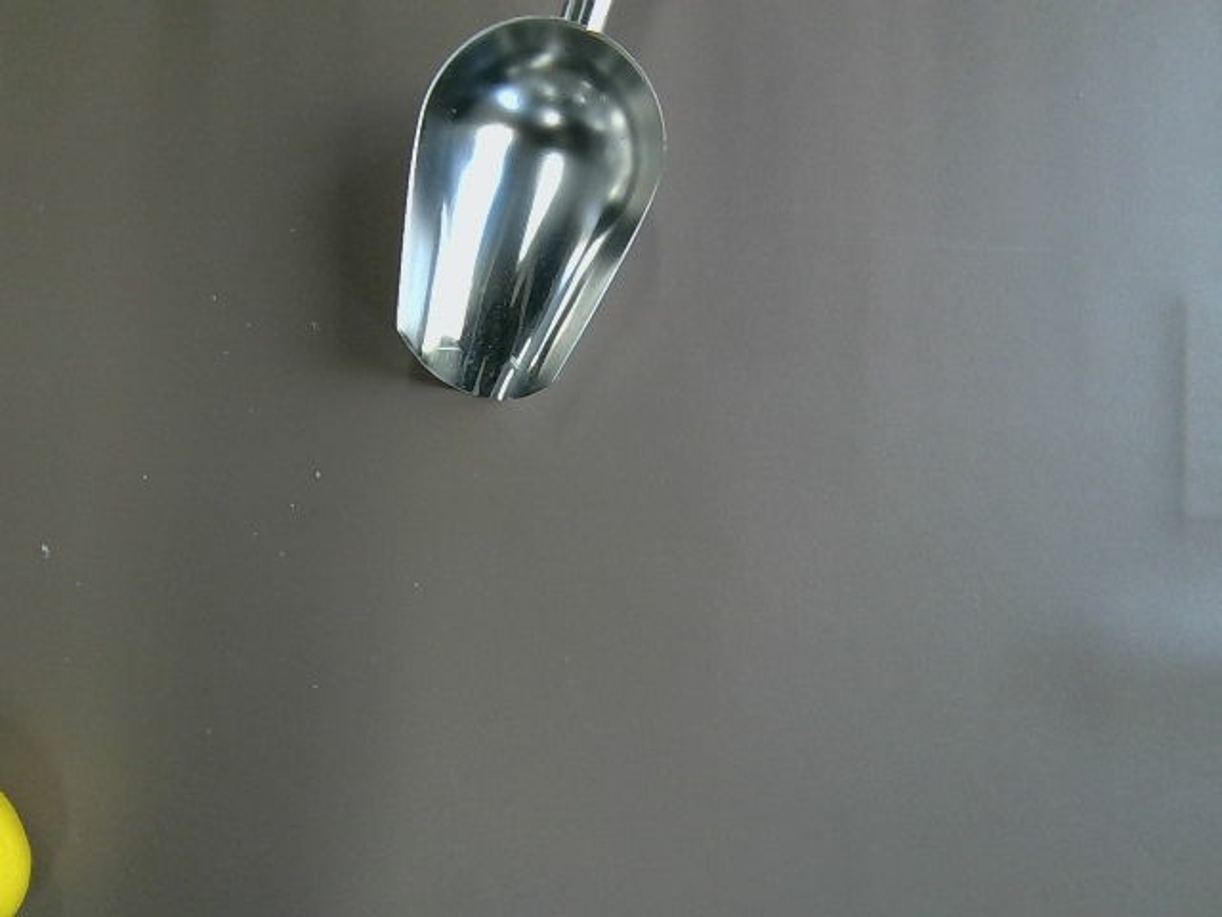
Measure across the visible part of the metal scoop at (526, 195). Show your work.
Real size ~ 9.5 cm
Endpoints: (410, 176), (643, 215)
Size in pixels = sqrt((643 - 410)**2 + (215 - 176)**2) = 236 px
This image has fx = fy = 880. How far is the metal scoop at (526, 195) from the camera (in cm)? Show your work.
Distance from the camera = focal length * real size / size in pixels = 880 * 9.5 / 236 = 35.4 cm
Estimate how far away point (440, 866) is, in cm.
35.5
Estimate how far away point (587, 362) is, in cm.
37.7
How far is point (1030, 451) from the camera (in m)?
0.39
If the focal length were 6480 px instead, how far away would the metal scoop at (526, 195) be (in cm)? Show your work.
Distance from the camera = focal length * real size / size in pixels = 6480 * 9.5 / 236 = 260.8 cm
